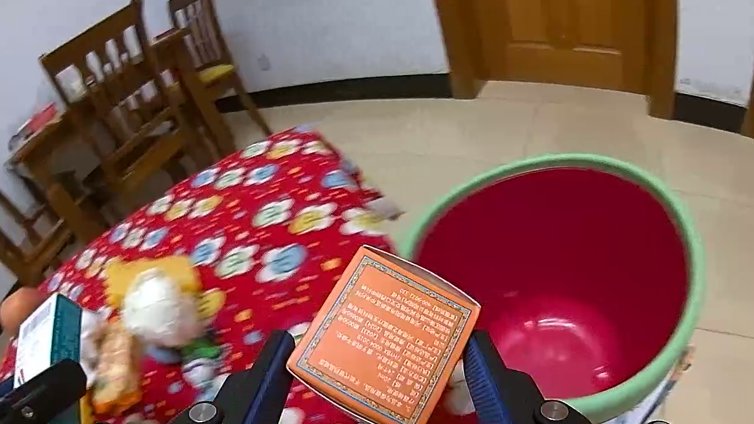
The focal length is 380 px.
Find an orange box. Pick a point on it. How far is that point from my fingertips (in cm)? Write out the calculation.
Where the fingertips would meet: at (385, 344), depth ≈ 12.9 cm
Orange box: at (382, 347), depth ≈ 10.5 cm
Ahead = object depth - fingertip depth = 10.5 - 12.9 = -2.4 cm
Right of the fingertips ≈ -0.1 cm
Down from the fingertips ≈ -0.6 cm
Distance = √(ahead² + right² + down²) = √((-2.4)² + (-0.1)² + (-0.6)²) = 2.5 cm
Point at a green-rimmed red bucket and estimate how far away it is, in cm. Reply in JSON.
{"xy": [576, 253], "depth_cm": 38.2}
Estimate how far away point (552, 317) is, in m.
0.451
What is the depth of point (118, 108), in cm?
98.6
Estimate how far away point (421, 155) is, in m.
1.386
